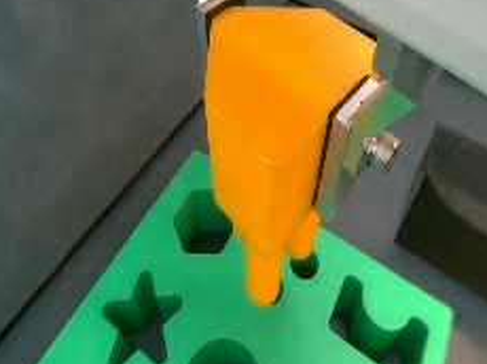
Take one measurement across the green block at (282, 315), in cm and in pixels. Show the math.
True span ≈ 26.5 cm
Endpoints: (75, 315), (449, 315)
Span in the image = 449 − 75 = 374 px
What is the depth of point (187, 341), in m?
0.22
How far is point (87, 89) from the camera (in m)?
0.32
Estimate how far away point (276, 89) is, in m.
0.11
